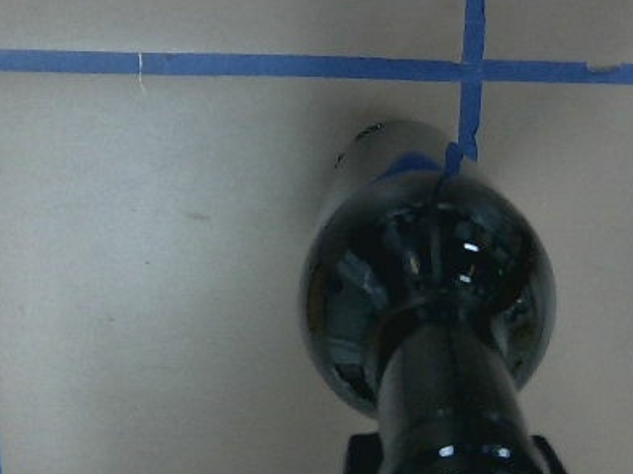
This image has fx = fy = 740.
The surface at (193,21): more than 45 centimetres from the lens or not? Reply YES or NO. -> NO
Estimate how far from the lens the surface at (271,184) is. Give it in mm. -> roughly 362 millimetres
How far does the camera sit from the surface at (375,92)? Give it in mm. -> roughly 347 millimetres
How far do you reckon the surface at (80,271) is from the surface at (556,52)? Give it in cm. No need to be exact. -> roughly 25 centimetres
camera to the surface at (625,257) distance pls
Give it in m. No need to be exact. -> roughly 0.36 metres
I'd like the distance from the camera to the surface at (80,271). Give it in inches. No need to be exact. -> roughly 15 inches
